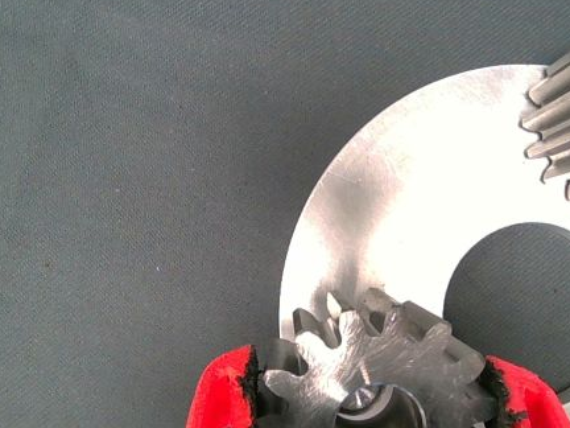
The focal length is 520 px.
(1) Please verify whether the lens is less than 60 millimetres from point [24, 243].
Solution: no
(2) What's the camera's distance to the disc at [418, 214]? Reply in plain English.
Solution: Roughly 134 millimetres from the viewpoint.
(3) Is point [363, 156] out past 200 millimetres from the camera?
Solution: no
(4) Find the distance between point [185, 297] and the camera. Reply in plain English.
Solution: Roughly 139 millimetres from the viewpoint.
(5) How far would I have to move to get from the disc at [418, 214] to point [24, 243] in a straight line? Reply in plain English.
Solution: It's about 104 millimetres.
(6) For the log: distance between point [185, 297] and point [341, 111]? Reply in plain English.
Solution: It comes to 66 millimetres.
